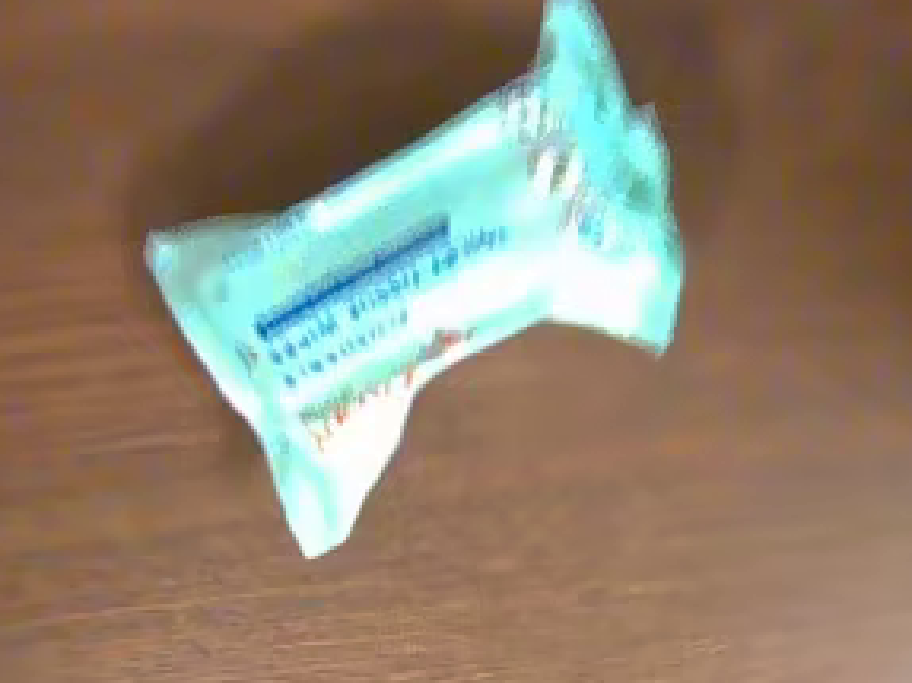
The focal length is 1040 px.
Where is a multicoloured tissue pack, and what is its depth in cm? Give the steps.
Position in the image: (503, 230)
Opposite edges: (226, 397), (659, 138)
Size in the image = sqrt((659 - 226)^2 + (397 - 138)^2) = 505 px
Actual size: about 12.3 cm
Distance from the camera = focal length * actual size / size in the image = 1040 * 12.3 / 505 = 25.3 cm
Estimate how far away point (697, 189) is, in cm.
27.1
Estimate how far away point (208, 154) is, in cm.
26.5
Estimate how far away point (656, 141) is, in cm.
26.4
